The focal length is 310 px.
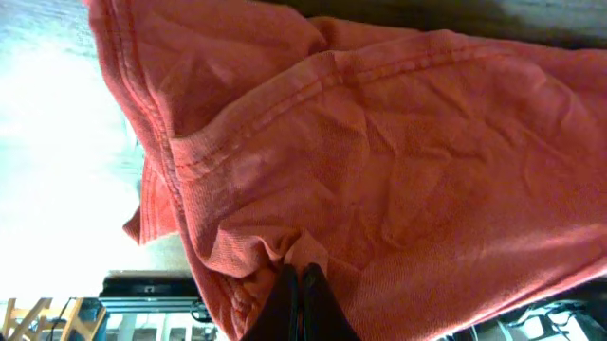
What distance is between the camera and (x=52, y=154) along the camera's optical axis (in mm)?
187

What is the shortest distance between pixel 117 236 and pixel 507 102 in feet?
0.99

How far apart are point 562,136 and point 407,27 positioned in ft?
0.35

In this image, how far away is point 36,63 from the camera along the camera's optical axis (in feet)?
0.47

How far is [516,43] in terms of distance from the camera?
14.7 centimetres

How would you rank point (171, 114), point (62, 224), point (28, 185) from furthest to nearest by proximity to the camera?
point (62, 224) > point (28, 185) > point (171, 114)

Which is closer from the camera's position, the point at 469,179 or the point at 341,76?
the point at 341,76

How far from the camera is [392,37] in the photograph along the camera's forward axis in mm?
139

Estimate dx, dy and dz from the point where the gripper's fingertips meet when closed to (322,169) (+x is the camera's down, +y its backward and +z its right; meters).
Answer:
(-0.035, -0.043, 0.009)

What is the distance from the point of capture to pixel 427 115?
150 millimetres

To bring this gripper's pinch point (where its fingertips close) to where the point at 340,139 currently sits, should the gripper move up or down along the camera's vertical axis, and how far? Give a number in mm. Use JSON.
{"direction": "up", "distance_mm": 48}

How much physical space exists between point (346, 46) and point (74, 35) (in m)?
0.12

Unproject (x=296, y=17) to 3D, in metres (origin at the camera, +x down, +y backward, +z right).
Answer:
(-0.065, -0.129, -0.003)

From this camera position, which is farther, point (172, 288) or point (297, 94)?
point (172, 288)

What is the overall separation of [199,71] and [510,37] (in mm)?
149

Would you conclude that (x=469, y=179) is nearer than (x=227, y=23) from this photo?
No

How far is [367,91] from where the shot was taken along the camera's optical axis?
0.463 feet

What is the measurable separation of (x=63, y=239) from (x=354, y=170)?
0.27 meters

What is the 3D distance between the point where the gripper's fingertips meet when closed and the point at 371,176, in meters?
0.07

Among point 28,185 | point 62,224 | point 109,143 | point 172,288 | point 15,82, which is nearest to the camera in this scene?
point 15,82

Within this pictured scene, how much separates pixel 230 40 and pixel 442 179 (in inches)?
4.71

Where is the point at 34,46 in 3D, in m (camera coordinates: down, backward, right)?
(-0.056, -0.137, -0.121)

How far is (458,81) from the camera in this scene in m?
0.15

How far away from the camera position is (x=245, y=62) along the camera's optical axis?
129 mm

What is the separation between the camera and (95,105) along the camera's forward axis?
162 millimetres

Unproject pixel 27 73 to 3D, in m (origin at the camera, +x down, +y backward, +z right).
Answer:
(-0.047, -0.146, -0.132)

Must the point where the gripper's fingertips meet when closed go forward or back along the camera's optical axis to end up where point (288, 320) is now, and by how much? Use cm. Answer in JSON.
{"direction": "back", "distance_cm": 3.3}
